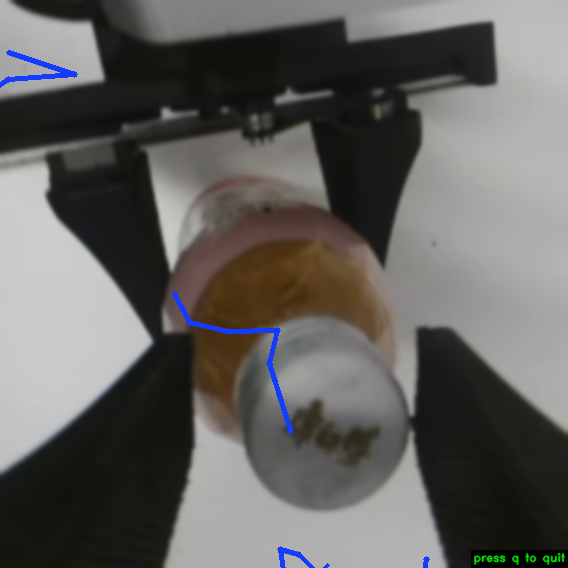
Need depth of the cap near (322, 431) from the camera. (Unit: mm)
100
